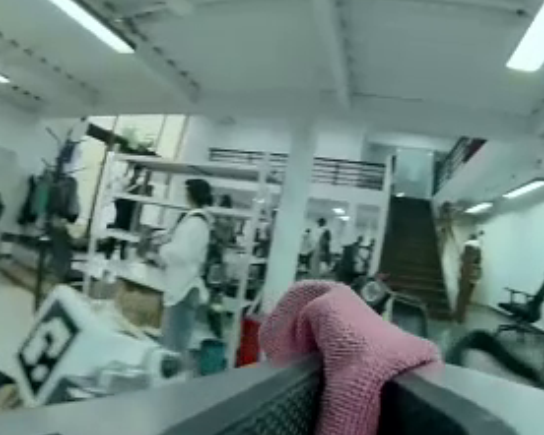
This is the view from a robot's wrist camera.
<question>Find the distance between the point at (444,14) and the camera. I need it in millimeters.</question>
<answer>1609 millimeters</answer>
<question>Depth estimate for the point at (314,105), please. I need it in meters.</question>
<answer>3.232 meters</answer>
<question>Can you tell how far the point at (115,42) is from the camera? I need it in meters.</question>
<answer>2.115 meters</answer>
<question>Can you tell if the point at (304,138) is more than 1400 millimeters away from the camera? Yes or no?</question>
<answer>Yes</answer>
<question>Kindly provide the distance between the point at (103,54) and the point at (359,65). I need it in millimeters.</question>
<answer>2873 millimeters</answer>
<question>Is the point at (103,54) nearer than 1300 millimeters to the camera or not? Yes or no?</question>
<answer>No</answer>
